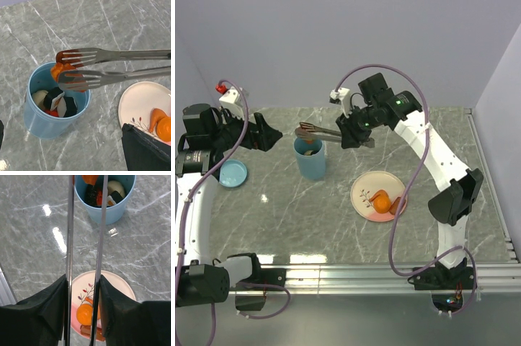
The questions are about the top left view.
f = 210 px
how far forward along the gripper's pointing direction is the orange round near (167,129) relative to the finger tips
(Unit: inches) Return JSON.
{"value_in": 7.8}
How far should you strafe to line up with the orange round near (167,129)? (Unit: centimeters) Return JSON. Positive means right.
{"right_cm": 24.3}
